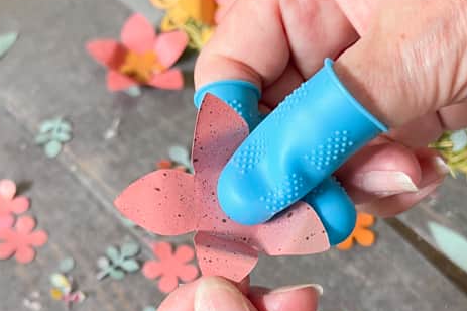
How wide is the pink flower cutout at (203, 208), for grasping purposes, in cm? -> It measures about 4.9 cm.
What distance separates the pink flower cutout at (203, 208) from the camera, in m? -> Approximately 0.304 m.
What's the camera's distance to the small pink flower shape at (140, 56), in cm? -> Close to 44.9 cm.
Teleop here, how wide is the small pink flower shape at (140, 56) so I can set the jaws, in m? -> Approximately 0.035 m.
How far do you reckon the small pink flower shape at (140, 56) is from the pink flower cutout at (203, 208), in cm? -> My estimate is 16.2 cm.
